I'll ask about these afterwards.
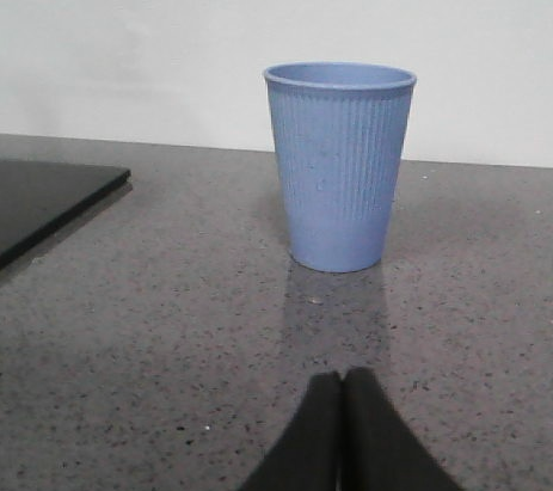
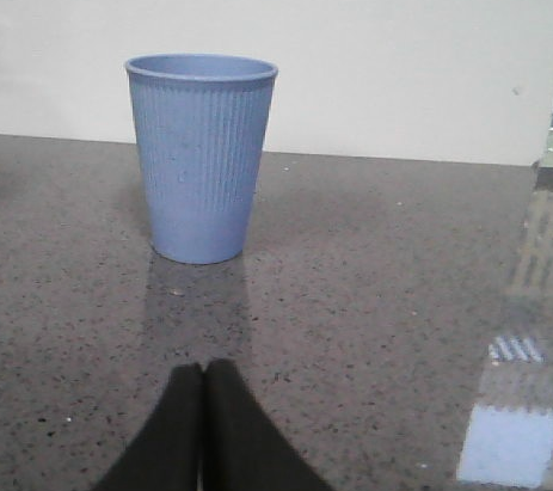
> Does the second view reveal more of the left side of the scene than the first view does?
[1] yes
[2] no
[2] no
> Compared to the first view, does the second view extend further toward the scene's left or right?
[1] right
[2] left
[1] right
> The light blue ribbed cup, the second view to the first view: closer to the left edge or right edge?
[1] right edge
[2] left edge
[1] right edge
